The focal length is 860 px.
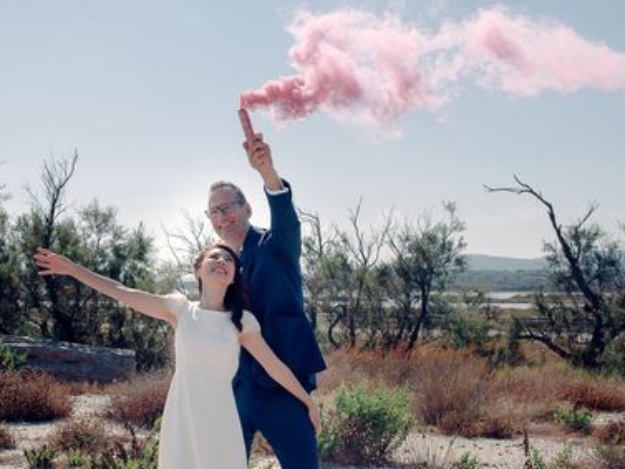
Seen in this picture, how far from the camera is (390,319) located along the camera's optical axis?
75.2 ft

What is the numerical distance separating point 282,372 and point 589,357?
17.6 metres

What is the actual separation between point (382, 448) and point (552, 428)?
3.21m

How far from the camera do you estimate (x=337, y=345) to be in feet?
69.6

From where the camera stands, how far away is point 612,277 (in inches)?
895

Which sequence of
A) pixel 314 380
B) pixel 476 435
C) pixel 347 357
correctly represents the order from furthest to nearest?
1. pixel 347 357
2. pixel 476 435
3. pixel 314 380

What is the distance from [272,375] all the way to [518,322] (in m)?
19.3

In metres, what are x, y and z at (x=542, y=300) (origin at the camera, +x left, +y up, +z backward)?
(-5.87, -1.71, -22.29)

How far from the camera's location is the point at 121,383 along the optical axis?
1360 cm

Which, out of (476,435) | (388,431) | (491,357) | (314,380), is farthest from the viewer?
(491,357)

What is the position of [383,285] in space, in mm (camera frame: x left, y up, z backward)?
(-1886, -1378, -22944)

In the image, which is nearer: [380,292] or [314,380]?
[314,380]

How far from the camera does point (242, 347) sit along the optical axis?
4.08m

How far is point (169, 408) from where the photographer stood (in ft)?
13.2

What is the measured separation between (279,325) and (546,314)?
62.7 feet

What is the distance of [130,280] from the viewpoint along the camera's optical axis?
20.2 metres

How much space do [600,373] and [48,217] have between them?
12.7m

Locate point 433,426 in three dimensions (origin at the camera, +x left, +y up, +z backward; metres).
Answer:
(-1.48, -2.36, -10.51)

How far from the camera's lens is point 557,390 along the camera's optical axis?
42.4ft

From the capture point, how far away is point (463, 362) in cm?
1419

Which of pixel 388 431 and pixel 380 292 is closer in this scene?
pixel 388 431

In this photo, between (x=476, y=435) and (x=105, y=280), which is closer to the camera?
(x=105, y=280)

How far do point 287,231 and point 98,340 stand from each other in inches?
620
